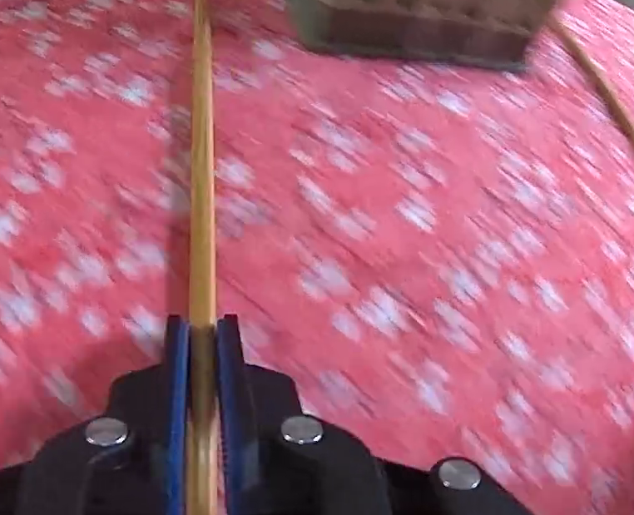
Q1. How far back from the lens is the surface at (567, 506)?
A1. 130mm

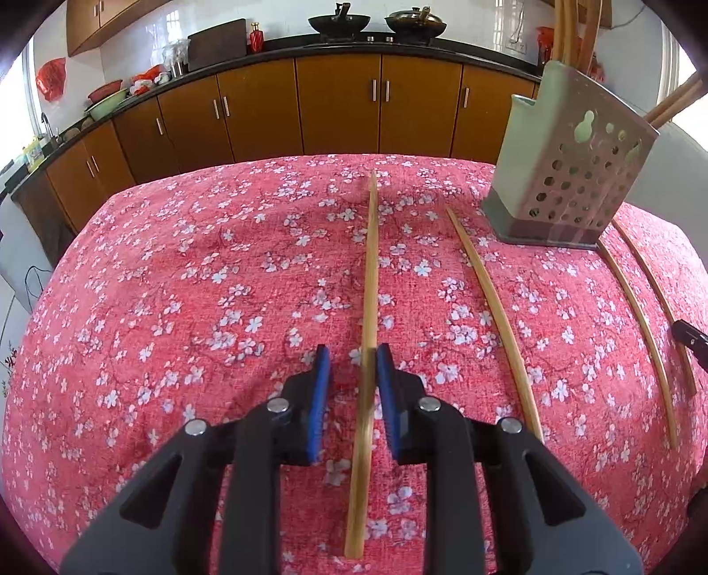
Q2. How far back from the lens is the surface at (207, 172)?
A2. 261mm

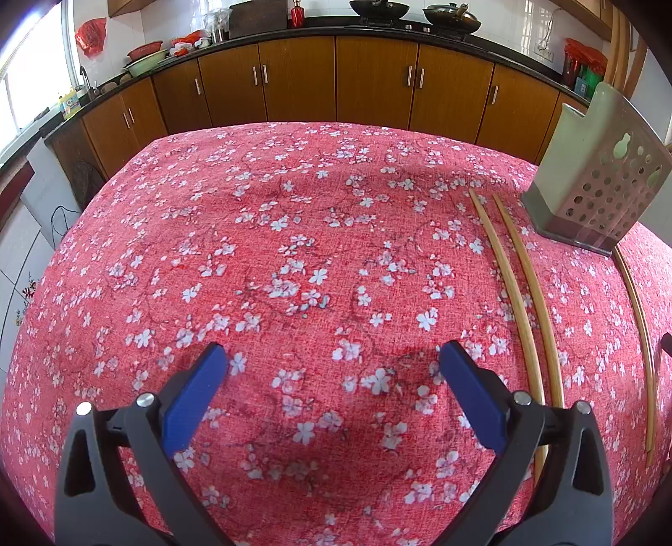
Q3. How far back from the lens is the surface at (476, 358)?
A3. 110mm

